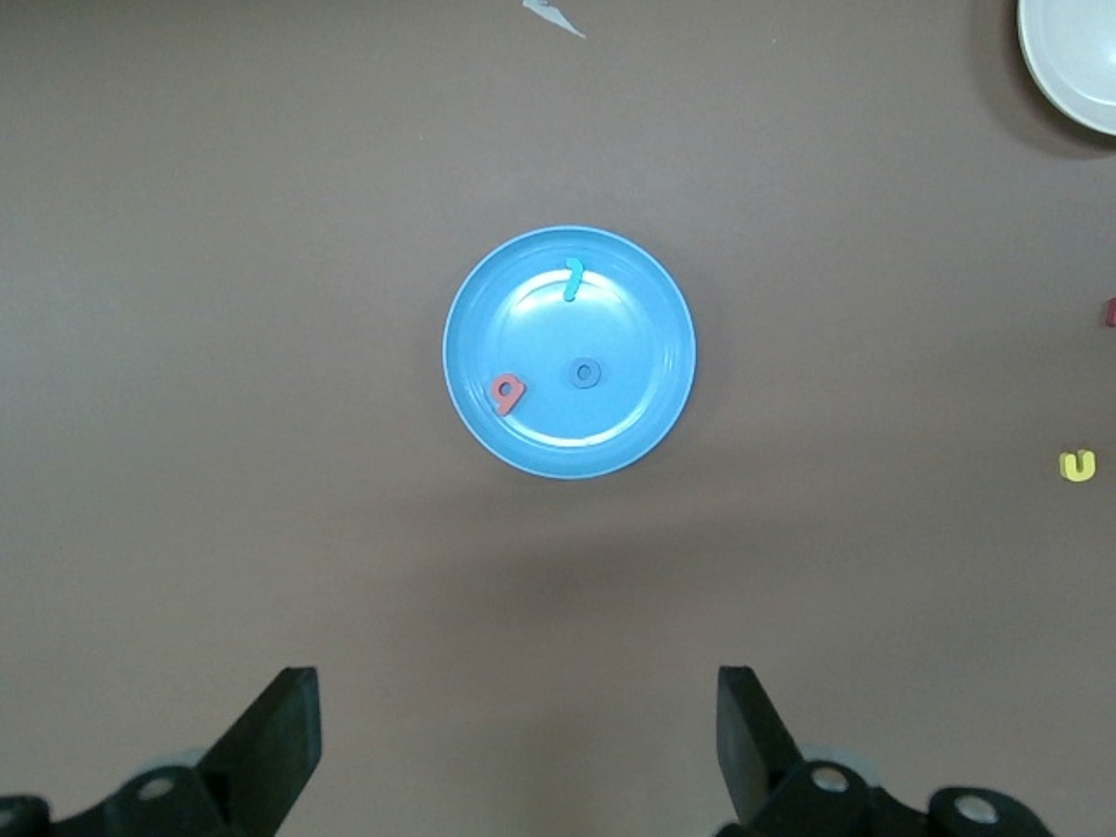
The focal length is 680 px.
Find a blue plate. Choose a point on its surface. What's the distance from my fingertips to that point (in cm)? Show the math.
Where the fingertips would meet: pixel (521, 681), depth ≈ 16.4 cm
Blue plate: pixel (567, 347), depth ≈ 54.6 cm
Forward = object depth - fingertip depth = 54.6 - 16.4 = 38.2 cm
Right of the fingertips ≈ 1.4 cm
Down from the fingertips ≈ -12.5 cm
Distance = sqrt(forward^2 + right^2 + down^2) = sqrt(38.2^2 + 1.4^2 + (-12.5)^2) = 40.2 cm
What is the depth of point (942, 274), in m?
0.532
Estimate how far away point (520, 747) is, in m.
0.609
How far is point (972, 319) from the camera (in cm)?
53.6
